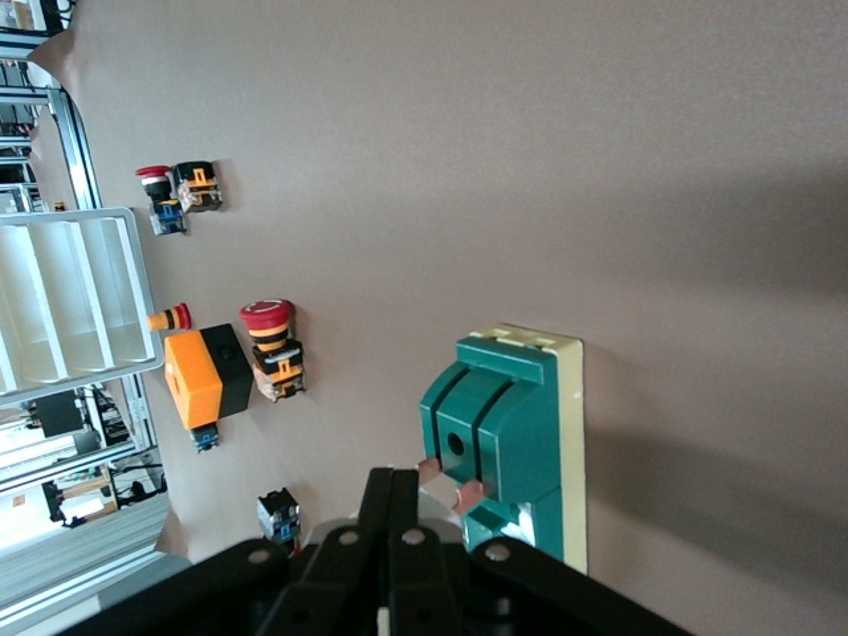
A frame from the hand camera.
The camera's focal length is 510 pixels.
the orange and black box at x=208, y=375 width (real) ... 82 mm
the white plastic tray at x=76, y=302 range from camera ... 836 mm
